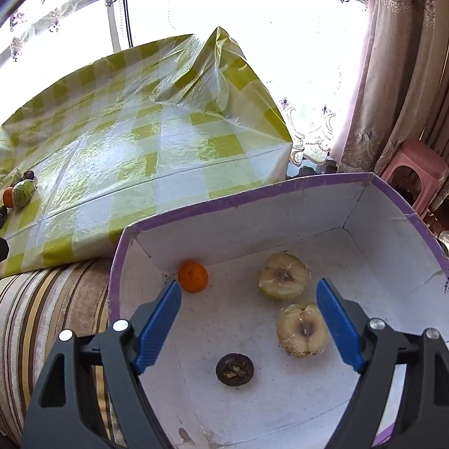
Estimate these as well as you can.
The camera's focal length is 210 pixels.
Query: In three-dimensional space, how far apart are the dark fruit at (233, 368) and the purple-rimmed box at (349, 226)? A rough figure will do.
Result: Close to 0.26 m.
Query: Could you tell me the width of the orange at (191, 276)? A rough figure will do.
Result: I'd say 0.04 m.
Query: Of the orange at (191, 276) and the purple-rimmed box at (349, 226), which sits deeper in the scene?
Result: The purple-rimmed box lies farther out.
